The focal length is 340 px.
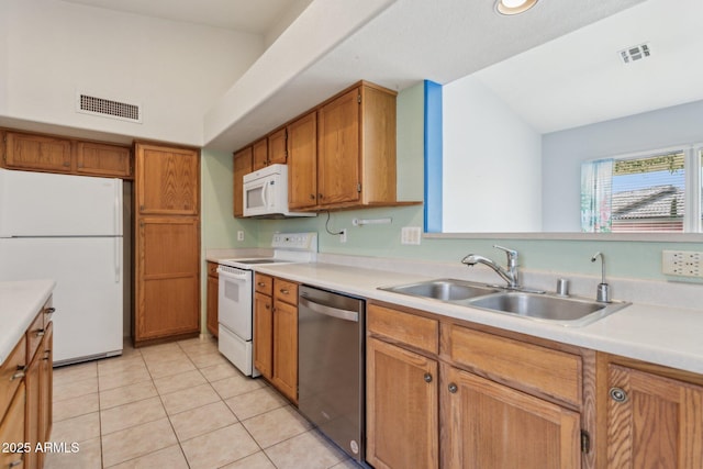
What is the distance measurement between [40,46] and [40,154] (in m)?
0.90

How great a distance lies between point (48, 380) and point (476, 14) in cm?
259

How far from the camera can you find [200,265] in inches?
142

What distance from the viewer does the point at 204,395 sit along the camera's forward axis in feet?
7.72

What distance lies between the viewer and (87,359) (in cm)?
296

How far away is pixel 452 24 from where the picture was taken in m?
1.51

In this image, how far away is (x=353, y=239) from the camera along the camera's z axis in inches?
105

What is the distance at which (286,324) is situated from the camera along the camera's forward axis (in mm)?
2150

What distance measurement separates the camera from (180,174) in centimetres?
353

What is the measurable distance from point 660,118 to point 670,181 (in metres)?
0.71

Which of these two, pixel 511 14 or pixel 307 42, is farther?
pixel 307 42

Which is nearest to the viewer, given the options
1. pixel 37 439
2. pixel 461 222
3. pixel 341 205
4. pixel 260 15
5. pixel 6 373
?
pixel 6 373

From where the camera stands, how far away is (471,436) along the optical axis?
1.14m

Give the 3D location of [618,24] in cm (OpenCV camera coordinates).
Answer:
(195, -153, 246)

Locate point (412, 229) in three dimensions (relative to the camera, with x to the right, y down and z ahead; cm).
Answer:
(39, -4, 218)

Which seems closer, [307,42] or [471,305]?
[471,305]

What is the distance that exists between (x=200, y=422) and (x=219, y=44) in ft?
11.8

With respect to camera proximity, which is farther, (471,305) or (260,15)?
(260,15)

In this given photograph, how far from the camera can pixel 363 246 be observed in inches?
101

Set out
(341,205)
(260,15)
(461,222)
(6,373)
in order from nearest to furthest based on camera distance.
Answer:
(6,373), (341,205), (461,222), (260,15)

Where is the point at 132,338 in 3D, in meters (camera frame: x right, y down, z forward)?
(-2.30, 1.10, 3.55)

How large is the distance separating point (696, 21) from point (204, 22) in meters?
4.18

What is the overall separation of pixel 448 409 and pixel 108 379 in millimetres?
2690
